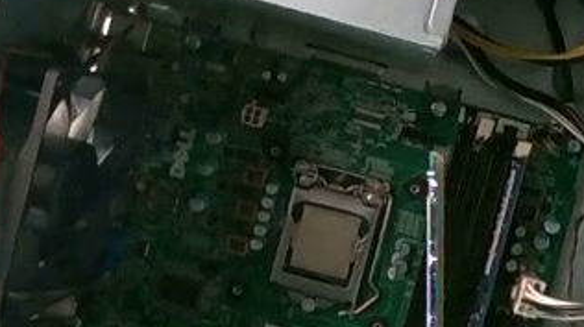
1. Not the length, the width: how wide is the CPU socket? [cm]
4.8 cm
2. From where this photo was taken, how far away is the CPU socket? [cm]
37.6 cm
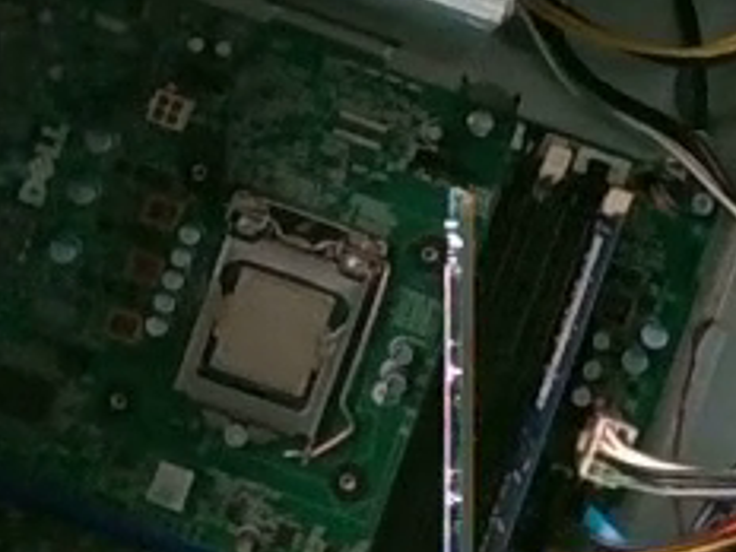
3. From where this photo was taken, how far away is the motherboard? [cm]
38.8 cm
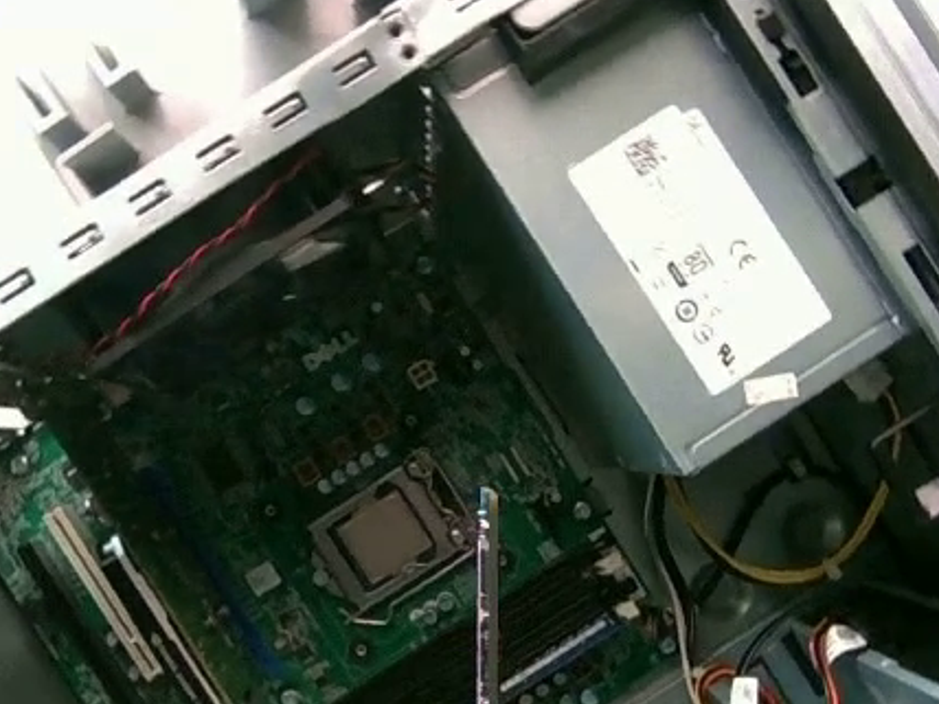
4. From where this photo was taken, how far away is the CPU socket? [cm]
38.9 cm
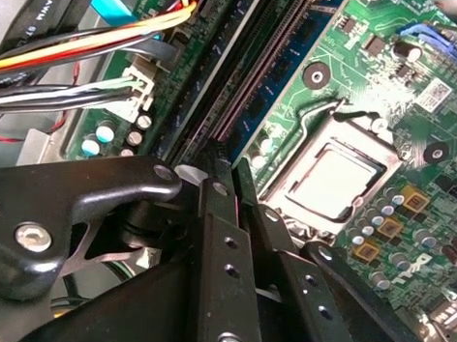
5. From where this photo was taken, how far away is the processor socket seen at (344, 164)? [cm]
18.2 cm
